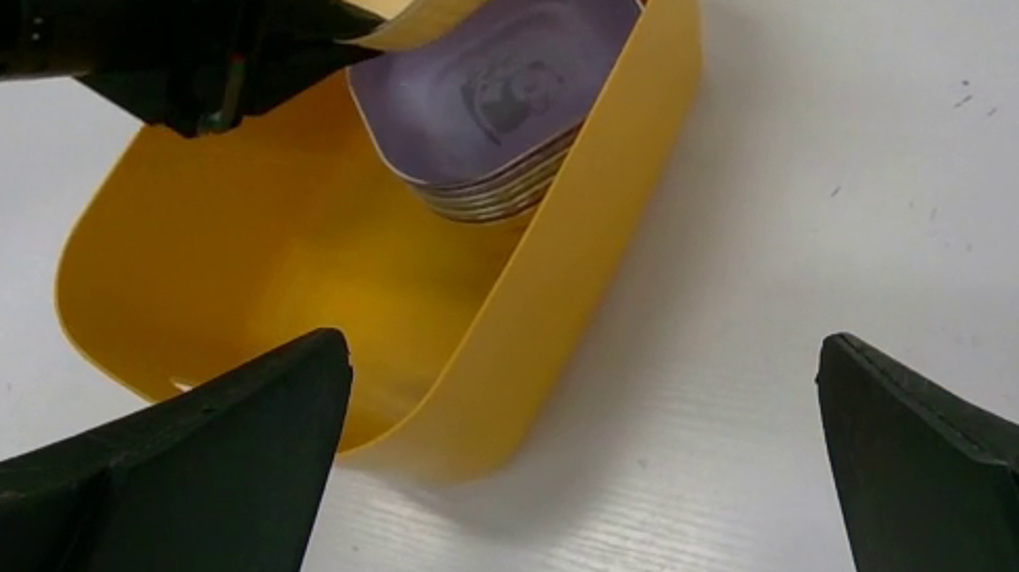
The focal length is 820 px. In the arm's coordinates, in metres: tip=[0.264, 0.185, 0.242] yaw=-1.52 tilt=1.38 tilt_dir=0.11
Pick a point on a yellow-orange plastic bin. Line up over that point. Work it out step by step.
Yellow-orange plastic bin: pixel (220, 247)
Spot straight below the gripper: (752, 544)
Gap right in the picture ≈ -0.254 m
Gap up in the picture ≈ 0.144 m
Picture right, in the arm's axes = (cos(yaw), sin(yaw)) = (cos(-1.52), sin(-1.52)) = (0.051, -0.999)
Picture up, in the arm's axes = (-sin(yaw), cos(yaw)) = (0.999, 0.051)
Move = gap right · picture right + gap up · picture up = -0.254 · (0.051, -0.999) + 0.144 · (0.999, 0.051) = (0.131, 0.261) m
Goal = tip + move = (0.264, 0.185) + (0.131, 0.261) = (0.395, 0.446) m
Distance to move = √(0.131² + 0.261²) = 0.292 m
Lined up before moving (within 0.02 m)? 0.292 ≥ 0.02, so no
